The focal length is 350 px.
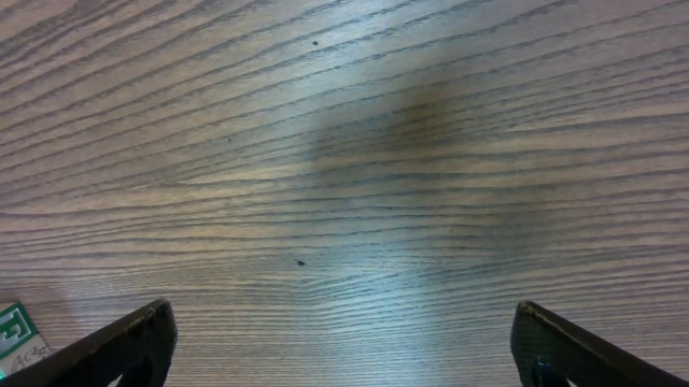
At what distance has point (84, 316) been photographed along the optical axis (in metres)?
0.252

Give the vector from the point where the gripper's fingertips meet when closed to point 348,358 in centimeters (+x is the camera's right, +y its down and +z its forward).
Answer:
(0.5, 7.6, 13.7)

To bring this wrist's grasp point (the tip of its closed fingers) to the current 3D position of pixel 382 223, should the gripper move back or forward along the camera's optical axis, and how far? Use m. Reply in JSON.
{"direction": "forward", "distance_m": 0.099}

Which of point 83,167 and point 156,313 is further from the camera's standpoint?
point 83,167

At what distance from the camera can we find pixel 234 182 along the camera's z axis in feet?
0.649

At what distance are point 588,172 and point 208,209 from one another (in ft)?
0.667

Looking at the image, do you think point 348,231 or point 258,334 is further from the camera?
point 258,334

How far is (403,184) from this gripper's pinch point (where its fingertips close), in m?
0.103

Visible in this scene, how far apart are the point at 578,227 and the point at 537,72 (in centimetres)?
8.3

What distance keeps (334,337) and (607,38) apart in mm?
215

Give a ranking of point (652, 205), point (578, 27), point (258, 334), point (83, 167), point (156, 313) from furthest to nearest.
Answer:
1. point (258, 334)
2. point (83, 167)
3. point (652, 205)
4. point (578, 27)
5. point (156, 313)

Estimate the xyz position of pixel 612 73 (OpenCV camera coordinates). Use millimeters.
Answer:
(119, -52, 153)

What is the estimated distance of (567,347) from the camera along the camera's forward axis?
2.82 inches

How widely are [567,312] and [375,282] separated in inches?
4.34

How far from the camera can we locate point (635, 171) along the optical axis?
0.165m

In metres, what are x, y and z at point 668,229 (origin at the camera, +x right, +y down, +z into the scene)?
(0.163, 0.019, 0.173)

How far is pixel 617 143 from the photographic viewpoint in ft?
0.532

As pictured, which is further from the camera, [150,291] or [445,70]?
[150,291]

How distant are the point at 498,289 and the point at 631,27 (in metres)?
0.139

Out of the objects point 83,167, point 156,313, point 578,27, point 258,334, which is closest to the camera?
point 156,313

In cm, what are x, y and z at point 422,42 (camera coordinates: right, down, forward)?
(3.7, -6.9, 15.9)

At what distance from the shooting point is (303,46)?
0.167m

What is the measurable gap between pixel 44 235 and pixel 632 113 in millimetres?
345

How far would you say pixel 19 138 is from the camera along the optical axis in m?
0.207

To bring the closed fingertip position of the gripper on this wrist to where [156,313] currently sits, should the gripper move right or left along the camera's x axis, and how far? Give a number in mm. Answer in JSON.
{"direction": "left", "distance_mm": 46}

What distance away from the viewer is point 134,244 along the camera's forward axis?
22.3 centimetres

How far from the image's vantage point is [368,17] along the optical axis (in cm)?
15.9
